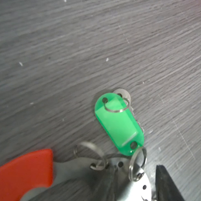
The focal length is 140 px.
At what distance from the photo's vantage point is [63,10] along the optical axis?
10.4cm

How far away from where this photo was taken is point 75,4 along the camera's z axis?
0.344 ft

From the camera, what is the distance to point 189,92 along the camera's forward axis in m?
0.116

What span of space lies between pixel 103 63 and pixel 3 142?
76 millimetres

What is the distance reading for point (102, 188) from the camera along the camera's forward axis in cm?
7.9

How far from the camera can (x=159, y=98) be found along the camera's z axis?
112 mm

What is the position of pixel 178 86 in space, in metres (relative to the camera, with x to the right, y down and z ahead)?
(0.071, -0.012, 0.114)

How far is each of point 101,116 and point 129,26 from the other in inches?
2.82

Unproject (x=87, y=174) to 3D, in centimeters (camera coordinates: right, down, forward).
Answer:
(-0.8, 4.8, 10.3)

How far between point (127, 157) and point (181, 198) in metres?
0.051

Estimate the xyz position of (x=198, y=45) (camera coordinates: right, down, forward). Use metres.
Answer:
(0.097, -0.052, 0.118)

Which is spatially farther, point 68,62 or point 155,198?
point 68,62

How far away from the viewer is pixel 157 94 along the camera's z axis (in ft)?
0.366

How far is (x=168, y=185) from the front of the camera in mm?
67

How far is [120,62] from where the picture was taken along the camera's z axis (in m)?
0.108

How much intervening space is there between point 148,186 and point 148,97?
67 millimetres

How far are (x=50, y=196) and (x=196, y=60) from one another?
156mm

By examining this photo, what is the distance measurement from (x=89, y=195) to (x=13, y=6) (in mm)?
124

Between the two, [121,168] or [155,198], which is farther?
[121,168]

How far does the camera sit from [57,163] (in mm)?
101
